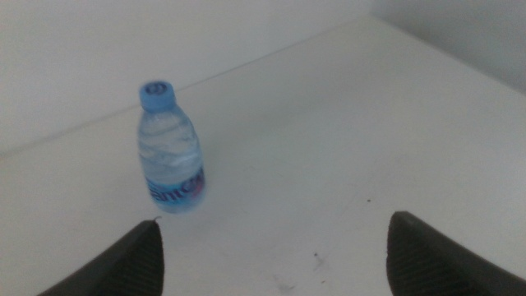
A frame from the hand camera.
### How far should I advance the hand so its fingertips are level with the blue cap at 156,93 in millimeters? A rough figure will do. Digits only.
242

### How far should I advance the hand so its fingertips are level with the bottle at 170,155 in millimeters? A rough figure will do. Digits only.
253

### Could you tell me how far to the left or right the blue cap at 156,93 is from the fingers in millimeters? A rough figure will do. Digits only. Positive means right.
-102

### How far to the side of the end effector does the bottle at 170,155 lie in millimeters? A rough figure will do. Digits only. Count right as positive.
-99

